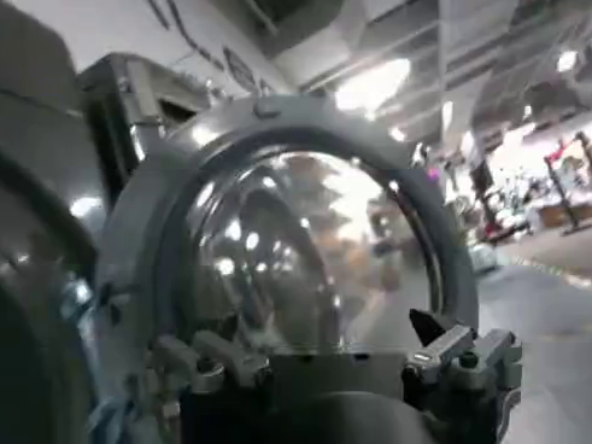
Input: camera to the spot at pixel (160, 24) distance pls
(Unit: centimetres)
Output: 274.7 cm
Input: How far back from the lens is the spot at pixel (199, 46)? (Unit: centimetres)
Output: 323.7 cm
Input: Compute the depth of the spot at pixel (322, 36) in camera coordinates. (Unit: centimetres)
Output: 501.2 cm
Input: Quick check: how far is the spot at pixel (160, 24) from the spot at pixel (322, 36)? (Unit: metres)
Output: 2.770 m
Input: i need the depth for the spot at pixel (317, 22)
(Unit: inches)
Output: 192.5 in
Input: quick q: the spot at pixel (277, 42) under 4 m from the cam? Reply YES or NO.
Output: NO
